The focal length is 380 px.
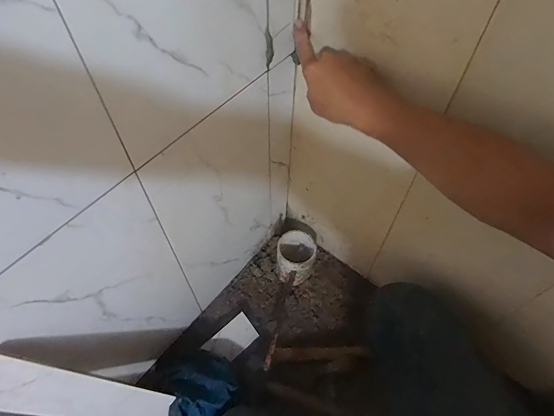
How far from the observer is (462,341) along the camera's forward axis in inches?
24.55

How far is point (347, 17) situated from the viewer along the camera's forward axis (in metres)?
0.498

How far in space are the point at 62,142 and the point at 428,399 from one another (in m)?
0.593

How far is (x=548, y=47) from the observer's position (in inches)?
14.72

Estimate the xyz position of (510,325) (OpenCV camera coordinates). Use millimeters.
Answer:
(441, 221, 712)

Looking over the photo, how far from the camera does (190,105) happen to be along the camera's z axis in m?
0.461

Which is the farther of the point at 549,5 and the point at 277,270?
the point at 277,270

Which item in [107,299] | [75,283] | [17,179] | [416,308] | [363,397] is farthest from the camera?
[363,397]

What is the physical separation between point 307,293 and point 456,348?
392 mm

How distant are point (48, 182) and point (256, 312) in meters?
0.609

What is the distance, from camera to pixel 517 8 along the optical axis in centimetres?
37.0

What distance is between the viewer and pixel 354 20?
494 mm

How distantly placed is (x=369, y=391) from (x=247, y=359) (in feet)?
0.937

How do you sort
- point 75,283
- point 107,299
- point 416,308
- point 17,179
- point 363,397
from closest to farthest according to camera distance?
1. point 17,179
2. point 75,283
3. point 107,299
4. point 416,308
5. point 363,397

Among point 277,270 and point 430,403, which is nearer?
point 430,403

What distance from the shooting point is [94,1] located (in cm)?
30.8

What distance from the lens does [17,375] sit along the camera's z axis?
434 millimetres

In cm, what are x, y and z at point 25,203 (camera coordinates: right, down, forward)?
(-23.7, -0.4, 35.5)

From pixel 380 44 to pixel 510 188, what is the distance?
0.241 metres

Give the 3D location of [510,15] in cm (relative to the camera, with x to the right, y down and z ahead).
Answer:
(23.4, -19.2, 37.7)

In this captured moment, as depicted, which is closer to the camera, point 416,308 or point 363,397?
point 416,308

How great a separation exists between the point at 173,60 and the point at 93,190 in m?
0.167

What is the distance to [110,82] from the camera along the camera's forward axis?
0.361 m
